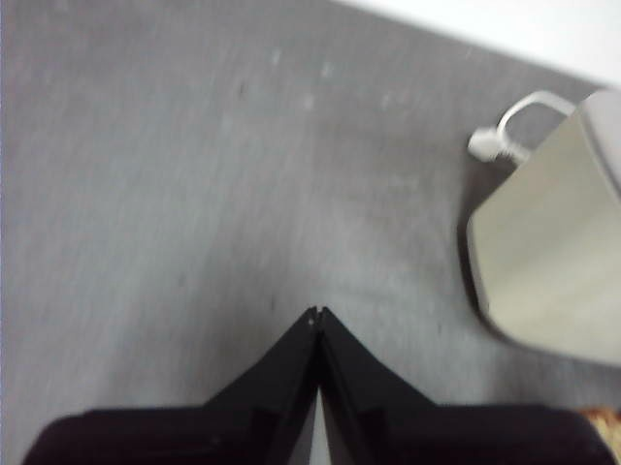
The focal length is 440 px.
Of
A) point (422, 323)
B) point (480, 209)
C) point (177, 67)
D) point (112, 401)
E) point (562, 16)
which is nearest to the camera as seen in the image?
point (112, 401)

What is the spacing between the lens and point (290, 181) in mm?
429

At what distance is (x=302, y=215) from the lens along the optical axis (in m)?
0.411

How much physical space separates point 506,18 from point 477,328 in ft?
1.692

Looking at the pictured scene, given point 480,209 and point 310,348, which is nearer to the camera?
point 310,348

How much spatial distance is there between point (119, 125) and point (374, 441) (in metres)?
0.413

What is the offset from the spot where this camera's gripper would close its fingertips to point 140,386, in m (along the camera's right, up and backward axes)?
(-0.119, -0.076, -0.163)

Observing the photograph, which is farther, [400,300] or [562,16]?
[562,16]

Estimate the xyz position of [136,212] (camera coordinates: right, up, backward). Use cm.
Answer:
(-14.9, 1.7, -36.3)

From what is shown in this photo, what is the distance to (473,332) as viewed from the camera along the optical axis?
39.3cm

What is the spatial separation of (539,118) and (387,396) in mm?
632

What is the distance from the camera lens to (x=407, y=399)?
80 millimetres

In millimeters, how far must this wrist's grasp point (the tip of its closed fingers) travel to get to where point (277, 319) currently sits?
222

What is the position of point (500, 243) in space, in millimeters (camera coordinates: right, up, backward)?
(155, -9, -376)

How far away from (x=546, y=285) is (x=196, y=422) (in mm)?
328

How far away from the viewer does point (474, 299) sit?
0.413 meters

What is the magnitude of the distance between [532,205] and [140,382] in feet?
1.032

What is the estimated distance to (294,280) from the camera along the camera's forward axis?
1.219 ft

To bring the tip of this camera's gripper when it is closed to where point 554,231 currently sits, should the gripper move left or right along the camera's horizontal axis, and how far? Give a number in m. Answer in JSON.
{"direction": "right", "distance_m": 0.169}

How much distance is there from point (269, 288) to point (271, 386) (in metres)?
0.277

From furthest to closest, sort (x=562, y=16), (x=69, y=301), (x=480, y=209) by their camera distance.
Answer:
1. (x=562, y=16)
2. (x=480, y=209)
3. (x=69, y=301)

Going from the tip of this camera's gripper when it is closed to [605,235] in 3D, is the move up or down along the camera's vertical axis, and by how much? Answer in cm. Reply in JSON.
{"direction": "up", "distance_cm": 2.5}

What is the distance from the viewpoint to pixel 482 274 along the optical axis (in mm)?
391

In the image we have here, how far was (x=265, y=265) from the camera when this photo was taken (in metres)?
0.371

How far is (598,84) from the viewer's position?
2.342ft

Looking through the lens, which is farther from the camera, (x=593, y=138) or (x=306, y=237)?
(x=306, y=237)

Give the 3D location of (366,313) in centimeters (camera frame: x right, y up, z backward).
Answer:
(4.1, -6.9, -37.4)
